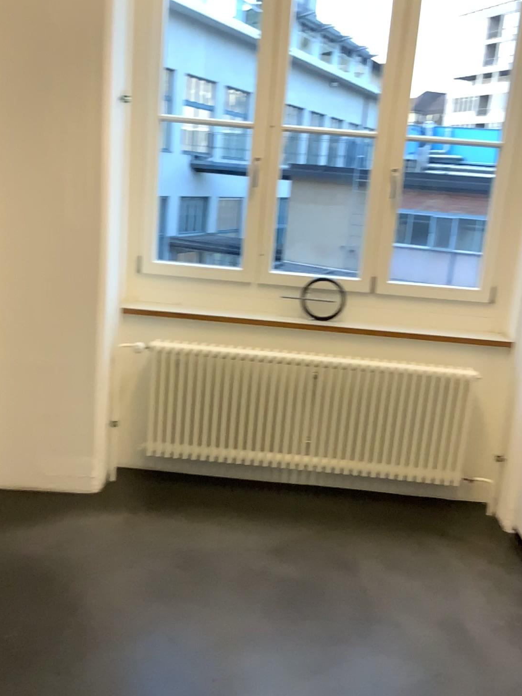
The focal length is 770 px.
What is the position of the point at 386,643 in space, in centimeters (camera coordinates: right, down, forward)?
(45, 106, 274)

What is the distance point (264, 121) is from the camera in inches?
152

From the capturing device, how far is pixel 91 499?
3.70 m

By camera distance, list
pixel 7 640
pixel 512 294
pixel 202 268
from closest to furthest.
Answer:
pixel 7 640, pixel 512 294, pixel 202 268

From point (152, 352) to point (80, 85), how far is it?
4.25ft

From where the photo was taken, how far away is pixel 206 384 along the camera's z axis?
3.88 m

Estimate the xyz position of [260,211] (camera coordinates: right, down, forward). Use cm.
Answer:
(0, -70, 395)

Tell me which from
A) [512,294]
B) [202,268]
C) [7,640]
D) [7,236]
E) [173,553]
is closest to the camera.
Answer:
[7,640]

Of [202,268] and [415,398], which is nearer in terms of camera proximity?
[415,398]

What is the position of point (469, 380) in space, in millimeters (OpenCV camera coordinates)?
(1034, 163, 3815)

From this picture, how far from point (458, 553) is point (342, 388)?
3.10 ft

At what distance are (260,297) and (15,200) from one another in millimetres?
1336

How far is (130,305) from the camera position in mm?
3984

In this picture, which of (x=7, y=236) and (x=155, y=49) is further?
(x=155, y=49)

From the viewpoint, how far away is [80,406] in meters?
3.68

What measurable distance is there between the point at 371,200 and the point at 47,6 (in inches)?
68.8

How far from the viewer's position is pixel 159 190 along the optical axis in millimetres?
3988

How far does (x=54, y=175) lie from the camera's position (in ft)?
11.2

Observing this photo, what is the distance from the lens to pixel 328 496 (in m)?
3.96

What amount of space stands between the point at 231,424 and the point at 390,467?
2.74 feet

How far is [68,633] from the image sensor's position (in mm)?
2632

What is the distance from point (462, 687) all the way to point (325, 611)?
0.58 m

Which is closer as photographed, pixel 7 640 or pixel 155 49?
pixel 7 640
